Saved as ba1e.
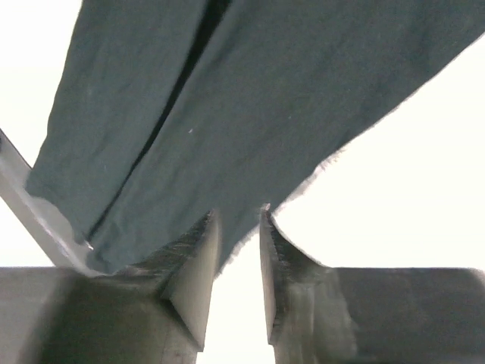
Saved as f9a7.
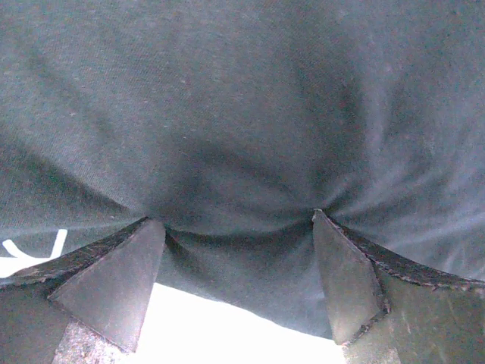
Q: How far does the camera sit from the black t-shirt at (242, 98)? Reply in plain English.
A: The black t-shirt at (242, 98) sits about 113 mm away.
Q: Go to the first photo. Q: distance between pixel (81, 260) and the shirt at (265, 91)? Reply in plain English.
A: They're about 380 mm apart.
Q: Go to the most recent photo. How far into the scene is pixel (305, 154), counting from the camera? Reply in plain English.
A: The depth is 125 mm.
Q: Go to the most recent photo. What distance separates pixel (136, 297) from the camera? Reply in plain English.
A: 112 mm or so.
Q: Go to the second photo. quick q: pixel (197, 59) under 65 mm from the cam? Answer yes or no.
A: No
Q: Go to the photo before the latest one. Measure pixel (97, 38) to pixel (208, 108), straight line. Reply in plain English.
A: Roughly 135 mm in a straight line.
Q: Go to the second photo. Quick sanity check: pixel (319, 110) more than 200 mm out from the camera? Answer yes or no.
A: No
